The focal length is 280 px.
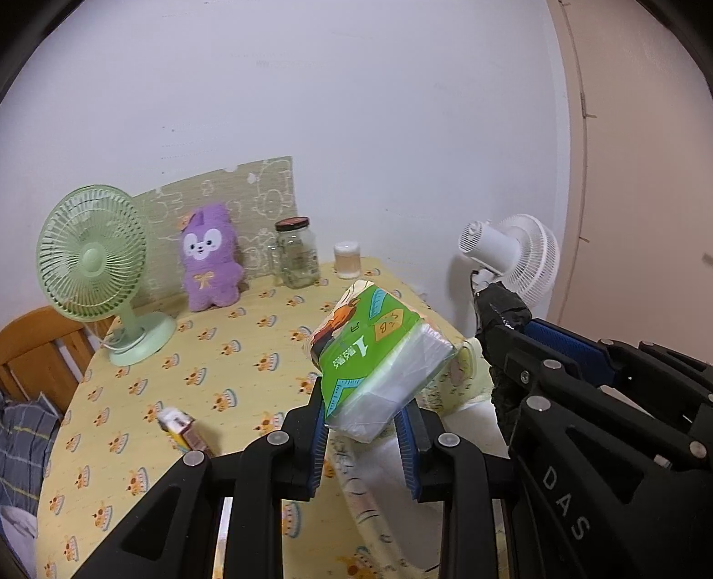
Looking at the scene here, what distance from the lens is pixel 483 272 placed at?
695mm

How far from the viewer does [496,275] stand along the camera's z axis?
0.699m

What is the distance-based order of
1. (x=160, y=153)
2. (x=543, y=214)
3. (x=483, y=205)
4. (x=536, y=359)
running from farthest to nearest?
(x=543, y=214) > (x=483, y=205) > (x=160, y=153) > (x=536, y=359)

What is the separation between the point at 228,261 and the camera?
53.7 cm

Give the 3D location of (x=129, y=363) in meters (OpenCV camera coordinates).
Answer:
(-0.418, 0.125, 0.378)

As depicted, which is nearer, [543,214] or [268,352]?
[268,352]

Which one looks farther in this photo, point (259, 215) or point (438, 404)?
point (259, 215)

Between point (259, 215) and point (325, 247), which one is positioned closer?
point (259, 215)

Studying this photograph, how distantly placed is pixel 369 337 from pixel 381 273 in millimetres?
520

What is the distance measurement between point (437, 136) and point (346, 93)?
27.1 centimetres

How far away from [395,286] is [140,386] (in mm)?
509

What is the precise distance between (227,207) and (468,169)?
25.94 inches

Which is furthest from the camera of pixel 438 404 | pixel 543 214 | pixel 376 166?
pixel 543 214

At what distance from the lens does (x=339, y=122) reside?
1.895 feet

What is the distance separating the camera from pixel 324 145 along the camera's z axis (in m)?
0.591

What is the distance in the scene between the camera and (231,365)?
37.4 centimetres

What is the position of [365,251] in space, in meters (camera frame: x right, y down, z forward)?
(0.023, -0.098, 0.732)

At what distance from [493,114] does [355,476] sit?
0.955 m

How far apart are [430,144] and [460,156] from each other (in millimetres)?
108

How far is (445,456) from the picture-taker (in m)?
0.067

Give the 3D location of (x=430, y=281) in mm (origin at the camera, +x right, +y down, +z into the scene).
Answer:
(227, -25, 846)

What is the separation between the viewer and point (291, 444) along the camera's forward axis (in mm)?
71

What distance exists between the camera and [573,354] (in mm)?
94
